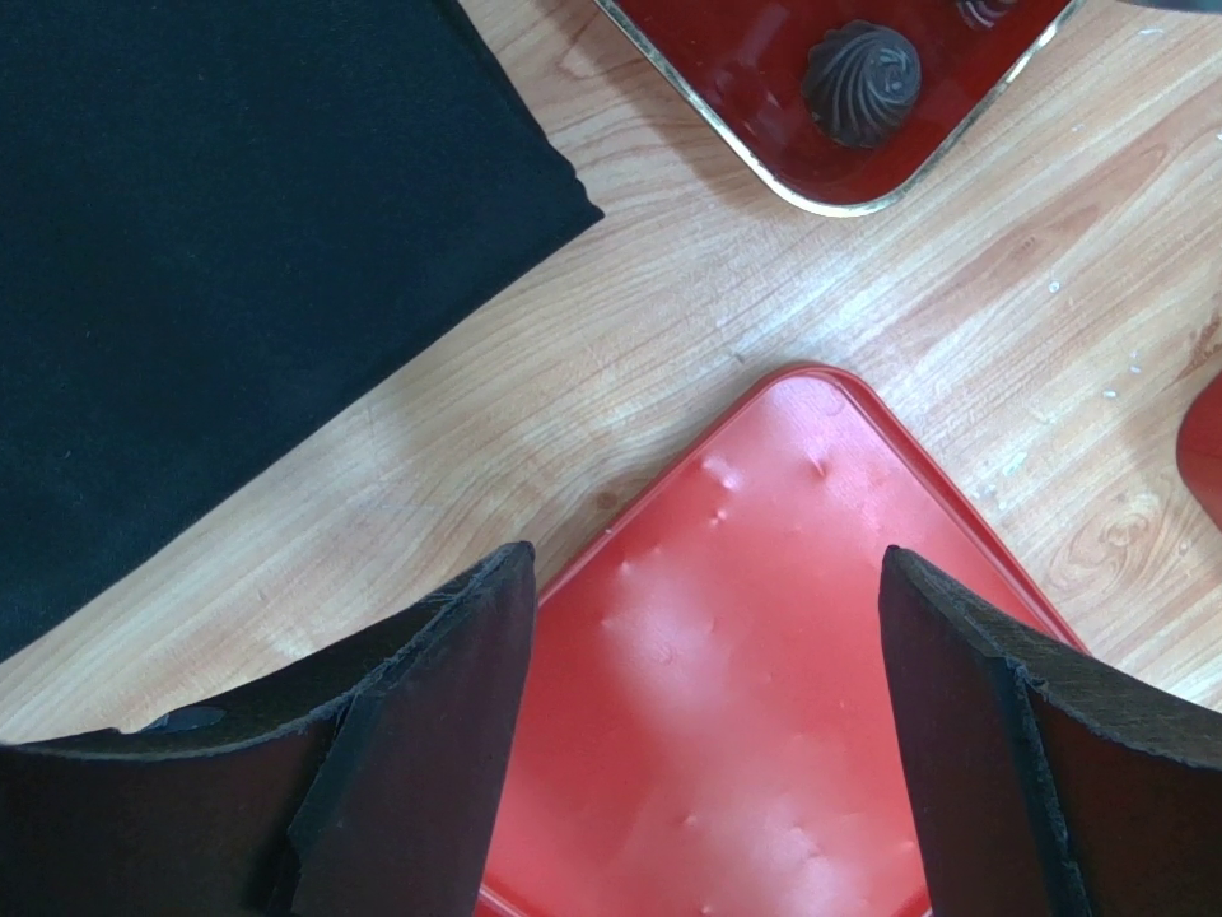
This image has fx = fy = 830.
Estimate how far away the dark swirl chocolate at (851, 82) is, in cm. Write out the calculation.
Physical span ≈ 2.8 cm
Opposite edges: (808, 70), (915, 100)
Span in pixels = √((915 - 808)² + (100 - 70)²) = 111 px
Distance = focal length · physical span / span in pixels = 830 · 2.8 / 111 = 20.9 cm
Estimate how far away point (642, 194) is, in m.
0.211
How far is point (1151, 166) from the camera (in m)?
0.243
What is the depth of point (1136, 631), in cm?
28.1
